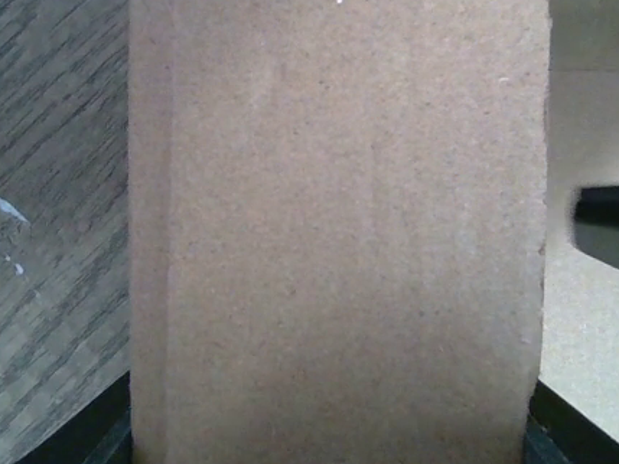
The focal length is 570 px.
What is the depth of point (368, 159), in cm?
6.1
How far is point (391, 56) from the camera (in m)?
0.061
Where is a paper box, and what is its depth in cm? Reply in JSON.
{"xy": [339, 22], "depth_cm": 6.1}
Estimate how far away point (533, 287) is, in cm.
6.2
